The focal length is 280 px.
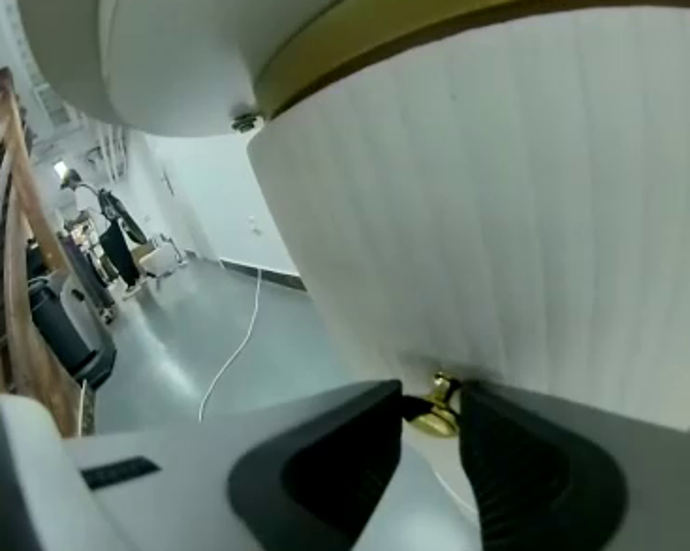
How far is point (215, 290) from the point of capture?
7.126 ft

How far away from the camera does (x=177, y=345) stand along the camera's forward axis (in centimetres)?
165.8

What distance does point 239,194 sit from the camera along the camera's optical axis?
5.321 ft

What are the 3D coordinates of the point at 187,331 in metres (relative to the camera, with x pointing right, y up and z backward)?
(-0.986, -0.354, -1.758)

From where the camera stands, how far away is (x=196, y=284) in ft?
8.10

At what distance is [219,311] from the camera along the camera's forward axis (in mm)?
1827

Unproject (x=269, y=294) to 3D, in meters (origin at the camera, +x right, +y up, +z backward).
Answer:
(-0.456, -0.115, -1.770)

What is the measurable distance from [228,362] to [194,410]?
0.26 m

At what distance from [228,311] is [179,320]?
18.84 inches

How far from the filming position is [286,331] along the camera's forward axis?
1.36 meters

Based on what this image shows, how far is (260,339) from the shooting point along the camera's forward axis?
4.539ft

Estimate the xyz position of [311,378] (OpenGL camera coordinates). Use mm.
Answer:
(-135, -385, -1072)

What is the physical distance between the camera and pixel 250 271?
210.6 cm

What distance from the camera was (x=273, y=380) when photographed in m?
1.13
